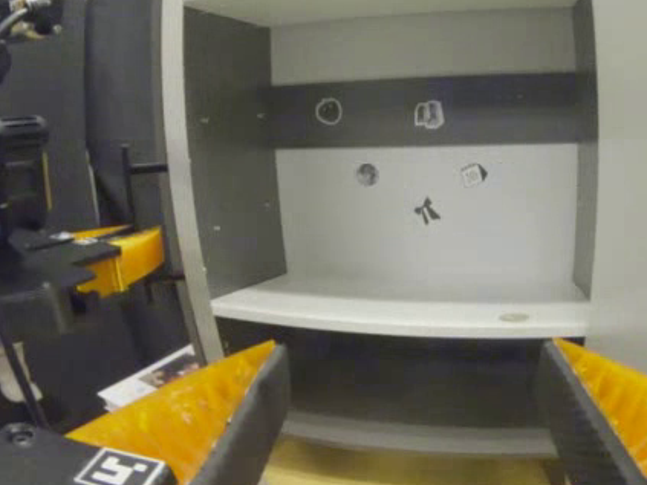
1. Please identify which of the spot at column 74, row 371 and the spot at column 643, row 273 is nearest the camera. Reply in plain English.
I'd say the spot at column 643, row 273.
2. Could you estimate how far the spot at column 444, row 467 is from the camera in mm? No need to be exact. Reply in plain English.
Estimated at 749 mm.
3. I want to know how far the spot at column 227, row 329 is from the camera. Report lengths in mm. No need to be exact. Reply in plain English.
It's roughly 733 mm from the lens.
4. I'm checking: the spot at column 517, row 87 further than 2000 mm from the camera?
No
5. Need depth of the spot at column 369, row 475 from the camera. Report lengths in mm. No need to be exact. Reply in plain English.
Roughly 762 mm.
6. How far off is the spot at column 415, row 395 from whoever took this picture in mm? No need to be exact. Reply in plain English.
The camera is 793 mm from the spot at column 415, row 395.
